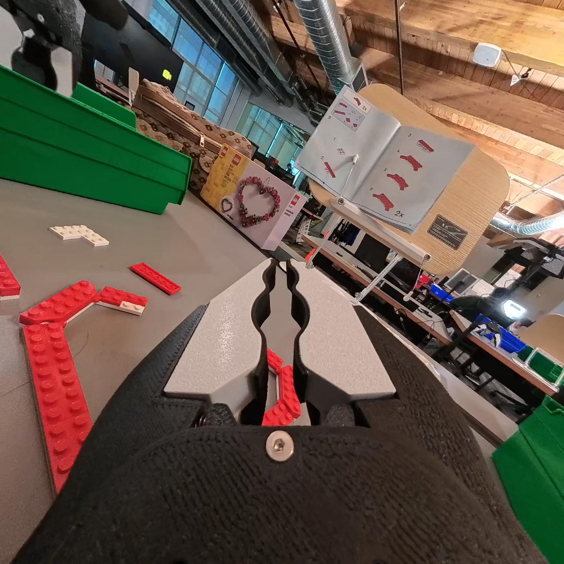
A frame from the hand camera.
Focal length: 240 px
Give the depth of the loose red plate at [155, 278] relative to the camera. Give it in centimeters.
I'd say 23.3 centimeters.

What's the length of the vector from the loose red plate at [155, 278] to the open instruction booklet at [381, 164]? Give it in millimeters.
It comes to 413 millimeters.

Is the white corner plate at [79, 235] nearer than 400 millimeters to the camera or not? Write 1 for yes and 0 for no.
1

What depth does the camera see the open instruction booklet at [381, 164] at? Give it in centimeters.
42.4 centimeters, roughly.

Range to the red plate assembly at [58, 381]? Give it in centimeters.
12.2 centimeters.

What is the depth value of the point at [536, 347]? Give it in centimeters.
Around 136.1 centimeters.

